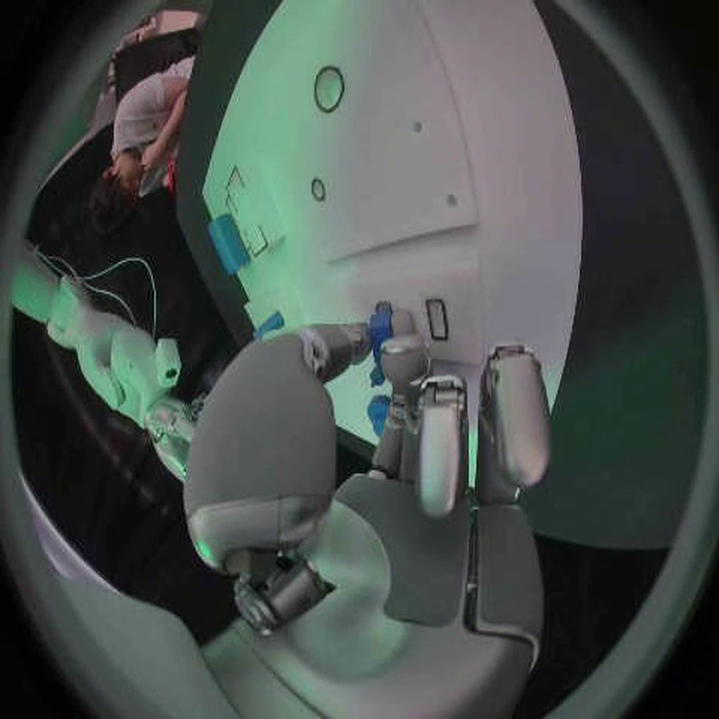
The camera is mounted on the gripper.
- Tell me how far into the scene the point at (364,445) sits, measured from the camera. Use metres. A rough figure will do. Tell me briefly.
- Depth: 0.34 meters.
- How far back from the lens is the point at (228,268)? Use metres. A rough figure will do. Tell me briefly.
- Looks like 0.21 meters.
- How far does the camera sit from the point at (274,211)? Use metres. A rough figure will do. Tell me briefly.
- 0.15 meters from the camera.
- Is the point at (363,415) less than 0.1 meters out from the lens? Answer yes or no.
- No.
